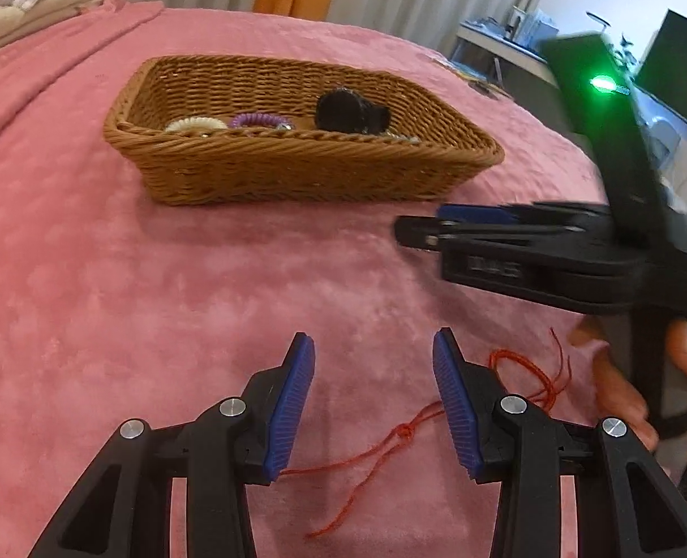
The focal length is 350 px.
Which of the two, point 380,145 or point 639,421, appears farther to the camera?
point 380,145

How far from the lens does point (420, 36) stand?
68.08 inches

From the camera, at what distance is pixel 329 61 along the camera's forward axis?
21.76 inches

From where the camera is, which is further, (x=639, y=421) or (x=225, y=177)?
(x=225, y=177)

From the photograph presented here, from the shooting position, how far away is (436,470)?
127 mm

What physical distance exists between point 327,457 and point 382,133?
9.77 inches

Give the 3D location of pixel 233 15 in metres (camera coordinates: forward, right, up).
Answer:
(0.863, -0.387, 0.852)

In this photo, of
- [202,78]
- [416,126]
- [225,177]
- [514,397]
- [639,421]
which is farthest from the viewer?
[416,126]

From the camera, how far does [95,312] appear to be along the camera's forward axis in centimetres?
13.6

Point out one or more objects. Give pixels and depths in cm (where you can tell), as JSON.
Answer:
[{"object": "wicker basket", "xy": [273, 168], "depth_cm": 19.3}, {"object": "desk", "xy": [505, 50], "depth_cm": 140.8}, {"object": "red string bracelet", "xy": [523, 377]}]

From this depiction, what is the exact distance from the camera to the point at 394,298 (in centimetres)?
19.1

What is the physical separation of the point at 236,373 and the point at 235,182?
115 mm

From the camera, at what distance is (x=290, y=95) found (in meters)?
0.305

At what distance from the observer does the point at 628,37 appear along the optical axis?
1.049m

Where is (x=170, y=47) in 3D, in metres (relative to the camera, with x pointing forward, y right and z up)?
(0.458, -0.320, 0.396)

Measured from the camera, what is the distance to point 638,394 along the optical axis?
11.6 cm

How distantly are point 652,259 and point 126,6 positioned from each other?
1365 millimetres

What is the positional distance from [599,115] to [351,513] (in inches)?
6.63
